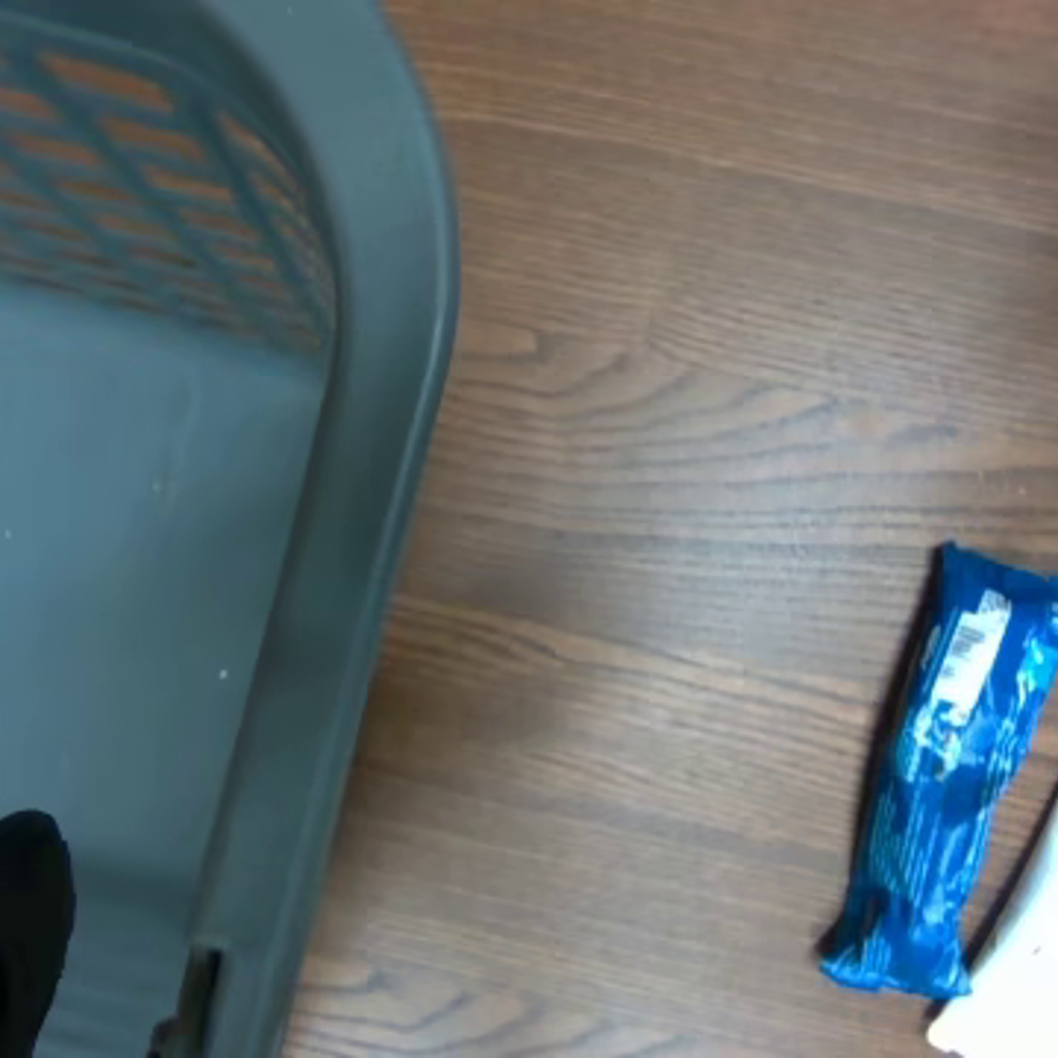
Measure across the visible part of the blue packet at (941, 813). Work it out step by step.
Physical size ≈ 17.8 cm
Edges: (889, 989), (1013, 572)
Size in pixels = √((1013 - 889)² + (989 - 572)²) = 435 px
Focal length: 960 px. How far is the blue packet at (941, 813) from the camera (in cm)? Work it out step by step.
Distance = focal length × physical size / size in pixels = 960 × 17.8 / 435 = 39.3 cm
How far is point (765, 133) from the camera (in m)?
0.415
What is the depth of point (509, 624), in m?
0.414
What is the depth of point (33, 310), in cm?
40.8
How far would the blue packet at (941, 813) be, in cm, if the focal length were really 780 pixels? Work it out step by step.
Distance = focal length × physical size / size in pixels = 780 × 17.8 / 435 = 31.9 cm
